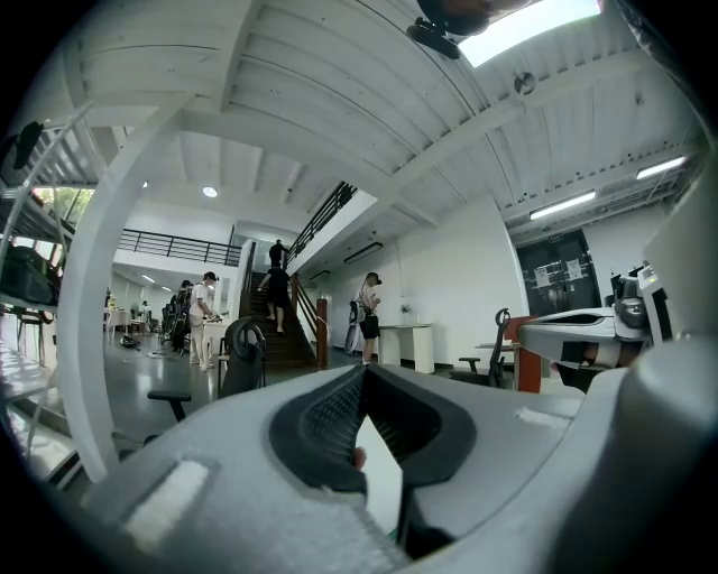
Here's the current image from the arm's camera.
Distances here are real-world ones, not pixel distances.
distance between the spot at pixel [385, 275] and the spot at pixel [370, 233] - 0.93 m
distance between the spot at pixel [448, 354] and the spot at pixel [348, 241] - 2.91 m
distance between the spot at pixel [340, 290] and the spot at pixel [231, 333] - 4.36 m
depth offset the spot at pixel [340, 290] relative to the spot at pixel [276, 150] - 3.70 m
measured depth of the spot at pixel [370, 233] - 3.38 m
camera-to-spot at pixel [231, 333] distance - 0.59 m
